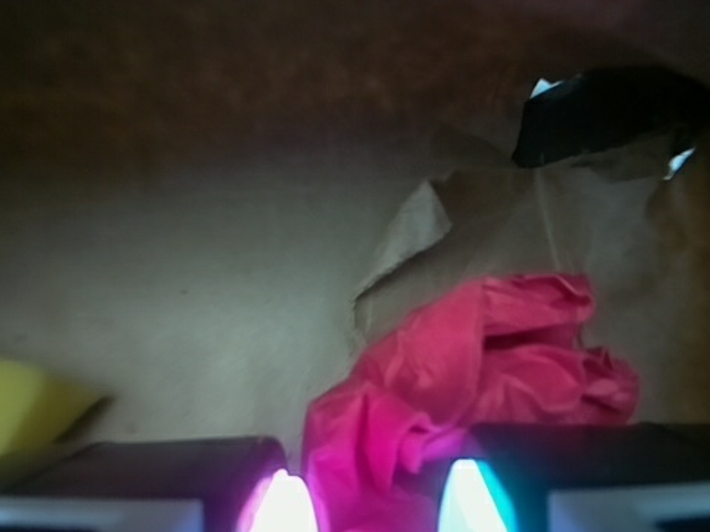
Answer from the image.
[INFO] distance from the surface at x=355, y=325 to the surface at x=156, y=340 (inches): 1.8
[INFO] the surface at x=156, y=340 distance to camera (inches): 4.3
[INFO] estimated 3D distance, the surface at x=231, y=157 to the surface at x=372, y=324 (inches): 2.0
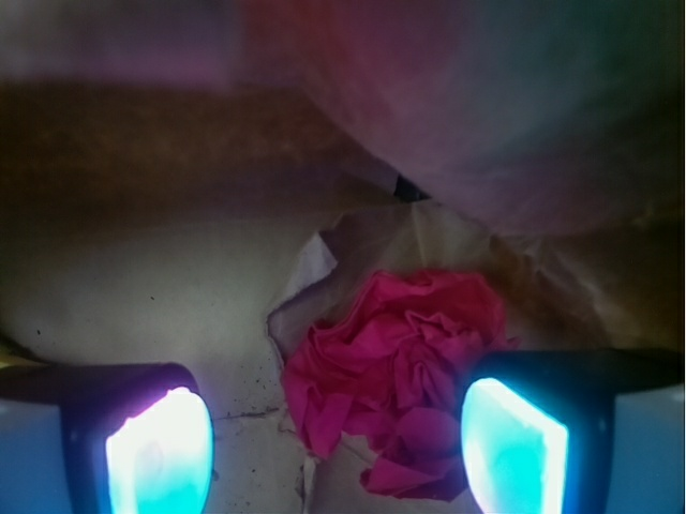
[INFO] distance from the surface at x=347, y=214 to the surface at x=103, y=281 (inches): 3.1
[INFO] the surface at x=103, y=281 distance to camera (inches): 4.2
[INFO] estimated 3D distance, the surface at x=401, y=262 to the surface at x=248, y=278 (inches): 1.9
